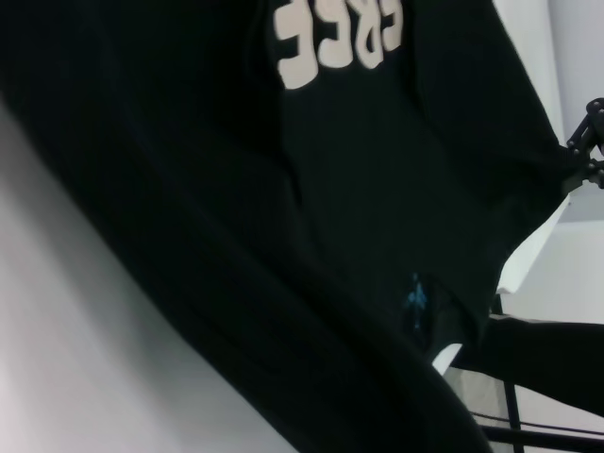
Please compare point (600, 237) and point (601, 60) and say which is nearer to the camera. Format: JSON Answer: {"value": "point (601, 60)"}
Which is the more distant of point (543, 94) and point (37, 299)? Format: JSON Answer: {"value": "point (543, 94)"}
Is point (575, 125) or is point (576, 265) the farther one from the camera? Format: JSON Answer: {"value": "point (576, 265)"}
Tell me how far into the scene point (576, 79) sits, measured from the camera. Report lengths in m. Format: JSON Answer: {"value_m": 0.819}
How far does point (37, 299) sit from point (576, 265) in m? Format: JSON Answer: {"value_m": 1.567}
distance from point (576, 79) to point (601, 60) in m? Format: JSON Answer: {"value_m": 0.039}
